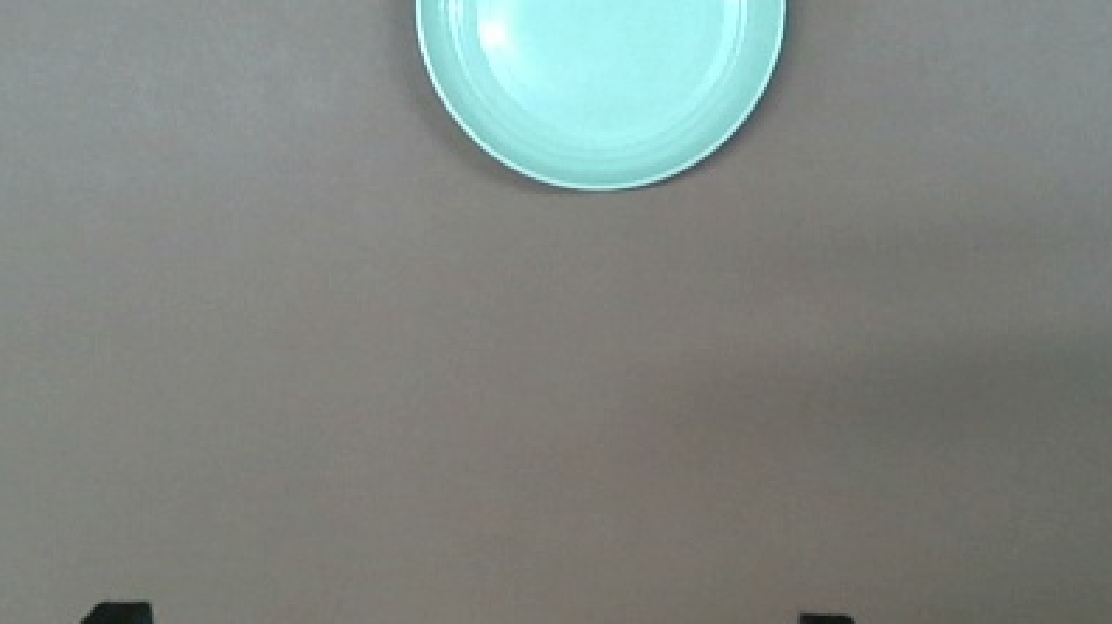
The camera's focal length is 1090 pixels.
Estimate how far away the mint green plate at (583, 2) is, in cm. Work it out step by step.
Real span ~ 19.9 cm
Edges: (417, 2), (784, 2)
Span in the image = 784 - 417 = 367 px
Depth = focal length * real span / span in the image = 1090 * 19.9 / 367 = 59.1 cm
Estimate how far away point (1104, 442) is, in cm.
64.0
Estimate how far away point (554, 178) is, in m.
0.597
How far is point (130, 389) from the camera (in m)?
0.636
